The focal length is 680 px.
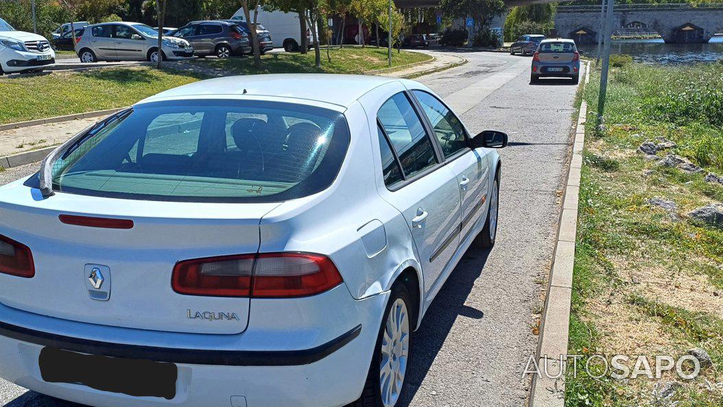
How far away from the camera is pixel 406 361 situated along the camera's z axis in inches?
137

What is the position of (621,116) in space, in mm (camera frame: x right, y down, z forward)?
(5564, -1867, 14469)

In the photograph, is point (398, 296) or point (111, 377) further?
point (398, 296)

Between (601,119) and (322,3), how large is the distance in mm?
17723

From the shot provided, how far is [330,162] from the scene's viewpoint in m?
3.03

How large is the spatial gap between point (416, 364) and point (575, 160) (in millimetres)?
6388

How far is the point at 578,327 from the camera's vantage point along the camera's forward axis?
4184 mm

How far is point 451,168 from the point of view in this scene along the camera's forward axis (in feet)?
14.3

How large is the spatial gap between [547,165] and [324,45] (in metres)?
35.1

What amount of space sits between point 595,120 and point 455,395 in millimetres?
10881

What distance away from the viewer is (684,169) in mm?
9109

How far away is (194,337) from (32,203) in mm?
924

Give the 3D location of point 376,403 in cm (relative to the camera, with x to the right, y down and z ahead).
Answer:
(7, 90, 304)

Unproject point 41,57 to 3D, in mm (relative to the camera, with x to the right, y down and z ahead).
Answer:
(-8369, -3821, 17656)

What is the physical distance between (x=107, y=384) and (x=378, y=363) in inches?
44.6

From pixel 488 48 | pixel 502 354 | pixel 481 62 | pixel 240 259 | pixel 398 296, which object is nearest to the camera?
pixel 240 259

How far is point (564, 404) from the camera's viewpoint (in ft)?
11.1

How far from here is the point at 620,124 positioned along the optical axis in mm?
13383

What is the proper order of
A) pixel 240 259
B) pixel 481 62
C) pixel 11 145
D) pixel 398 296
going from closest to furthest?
pixel 240 259 < pixel 398 296 < pixel 11 145 < pixel 481 62

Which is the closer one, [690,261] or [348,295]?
[348,295]

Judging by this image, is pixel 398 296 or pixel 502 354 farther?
pixel 502 354

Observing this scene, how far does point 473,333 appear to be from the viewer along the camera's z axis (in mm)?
4395

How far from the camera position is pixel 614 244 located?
231 inches
